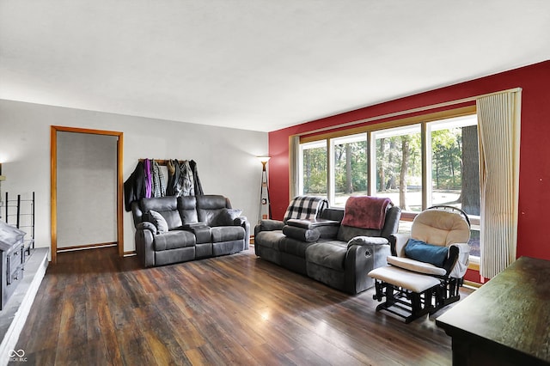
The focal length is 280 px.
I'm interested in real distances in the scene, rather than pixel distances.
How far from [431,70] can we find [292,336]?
10.2ft

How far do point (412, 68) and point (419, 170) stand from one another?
5.10 feet

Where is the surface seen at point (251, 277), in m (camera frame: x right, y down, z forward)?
(-0.32, 1.30, 3.87)

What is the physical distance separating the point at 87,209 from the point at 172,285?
3494 millimetres

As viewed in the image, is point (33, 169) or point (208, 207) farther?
point (208, 207)

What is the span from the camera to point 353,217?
4094mm

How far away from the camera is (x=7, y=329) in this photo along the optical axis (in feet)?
6.87

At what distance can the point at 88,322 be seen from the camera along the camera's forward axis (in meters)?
2.61

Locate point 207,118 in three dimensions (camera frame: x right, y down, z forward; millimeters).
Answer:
(-1325, -1258, 5570)

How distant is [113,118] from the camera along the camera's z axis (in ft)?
16.7

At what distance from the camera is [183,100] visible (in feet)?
14.1

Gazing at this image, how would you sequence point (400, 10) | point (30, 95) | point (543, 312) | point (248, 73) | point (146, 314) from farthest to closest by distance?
point (30, 95) → point (248, 73) → point (146, 314) → point (400, 10) → point (543, 312)

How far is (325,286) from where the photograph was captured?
3535 mm

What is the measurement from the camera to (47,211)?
454 centimetres

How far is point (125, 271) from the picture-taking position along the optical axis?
4.16 m

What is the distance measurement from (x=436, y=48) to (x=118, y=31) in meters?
2.82

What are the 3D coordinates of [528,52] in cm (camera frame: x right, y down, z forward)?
(244, -126, 274)

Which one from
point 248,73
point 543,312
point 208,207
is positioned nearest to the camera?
point 543,312

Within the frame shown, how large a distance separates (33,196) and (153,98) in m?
2.44

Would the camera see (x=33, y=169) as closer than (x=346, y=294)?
No

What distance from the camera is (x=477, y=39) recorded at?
248cm

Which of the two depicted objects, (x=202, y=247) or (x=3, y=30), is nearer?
(x=3, y=30)

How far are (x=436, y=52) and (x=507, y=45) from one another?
57cm
